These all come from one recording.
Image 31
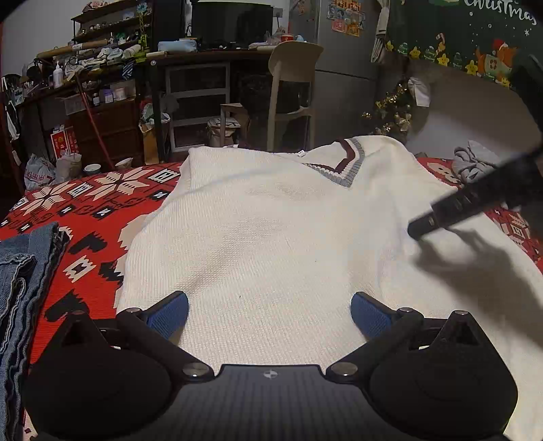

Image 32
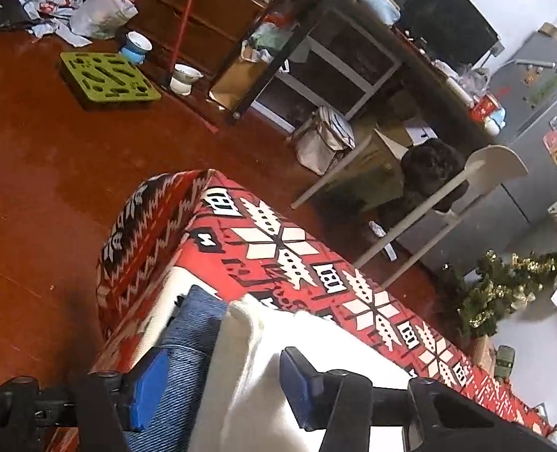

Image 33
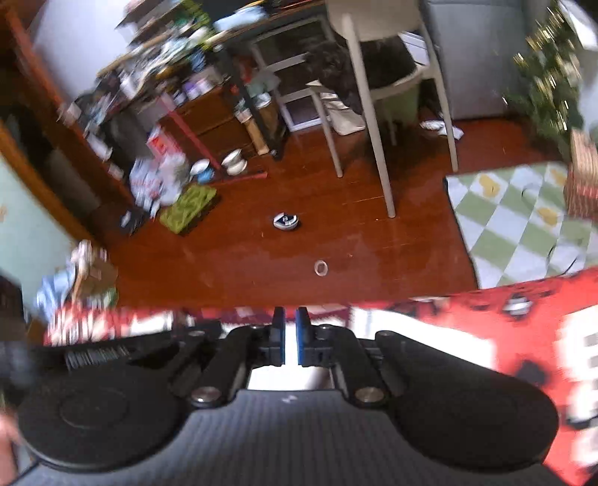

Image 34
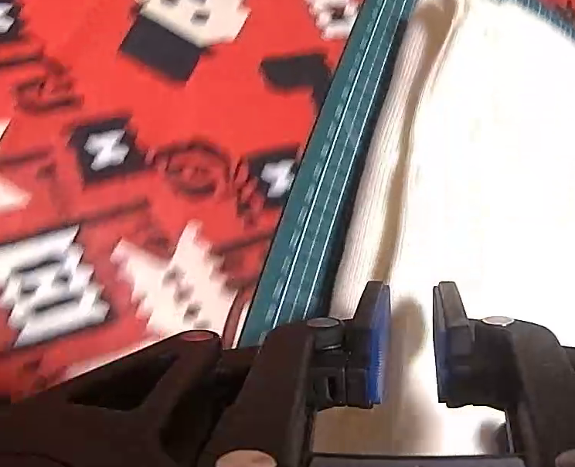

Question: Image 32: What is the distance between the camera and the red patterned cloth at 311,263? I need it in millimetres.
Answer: 340

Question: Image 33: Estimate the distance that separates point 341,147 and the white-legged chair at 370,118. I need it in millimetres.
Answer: 657

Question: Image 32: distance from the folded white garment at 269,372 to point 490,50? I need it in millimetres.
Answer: 2230

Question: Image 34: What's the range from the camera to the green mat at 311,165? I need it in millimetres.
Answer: 227

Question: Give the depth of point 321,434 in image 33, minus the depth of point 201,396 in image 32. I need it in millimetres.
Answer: -111

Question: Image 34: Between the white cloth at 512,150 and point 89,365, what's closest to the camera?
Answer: point 89,365

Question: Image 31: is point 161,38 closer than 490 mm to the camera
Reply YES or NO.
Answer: NO

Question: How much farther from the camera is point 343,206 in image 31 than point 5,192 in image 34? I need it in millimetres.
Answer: 55

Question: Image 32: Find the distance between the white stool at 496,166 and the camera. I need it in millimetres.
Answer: 999

